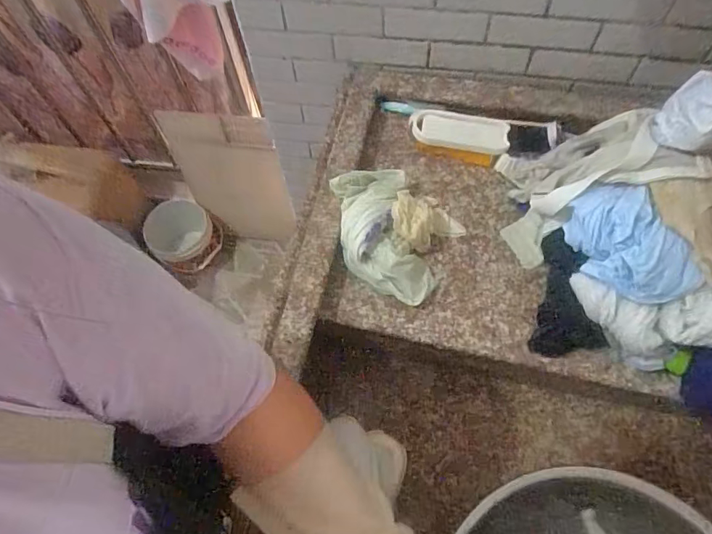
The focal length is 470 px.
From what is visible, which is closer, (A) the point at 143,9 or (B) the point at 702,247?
(B) the point at 702,247

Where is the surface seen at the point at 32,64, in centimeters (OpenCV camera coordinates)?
(-82.7, -51.8, 120.9)

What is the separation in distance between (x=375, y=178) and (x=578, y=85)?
1.218 feet

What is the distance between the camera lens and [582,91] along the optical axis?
749 millimetres

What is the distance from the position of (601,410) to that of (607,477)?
162 mm

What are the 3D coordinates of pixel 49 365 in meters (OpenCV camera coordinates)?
(-0.140, 0.045, 0.216)

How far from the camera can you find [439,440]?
693 mm

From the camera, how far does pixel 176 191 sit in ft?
4.87

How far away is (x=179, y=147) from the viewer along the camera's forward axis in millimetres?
1368

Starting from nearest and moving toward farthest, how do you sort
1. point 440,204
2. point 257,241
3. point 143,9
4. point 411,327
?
1. point 411,327
2. point 440,204
3. point 143,9
4. point 257,241

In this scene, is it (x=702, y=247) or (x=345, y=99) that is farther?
(x=345, y=99)

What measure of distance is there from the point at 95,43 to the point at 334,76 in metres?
0.73

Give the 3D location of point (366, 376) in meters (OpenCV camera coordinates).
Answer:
(0.015, 0.165, 0.717)

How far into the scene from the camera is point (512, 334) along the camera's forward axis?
0.62m

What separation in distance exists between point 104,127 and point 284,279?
1.08m

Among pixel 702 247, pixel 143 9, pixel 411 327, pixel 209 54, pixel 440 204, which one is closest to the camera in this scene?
pixel 702 247

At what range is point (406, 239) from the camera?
0.62 metres

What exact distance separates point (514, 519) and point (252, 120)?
3.200 ft

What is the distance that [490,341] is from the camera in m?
0.61

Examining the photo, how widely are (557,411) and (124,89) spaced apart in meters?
1.27

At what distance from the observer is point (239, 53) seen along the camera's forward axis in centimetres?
103.7

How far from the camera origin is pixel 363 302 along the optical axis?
0.63 m

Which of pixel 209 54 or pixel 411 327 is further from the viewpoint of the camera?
pixel 209 54
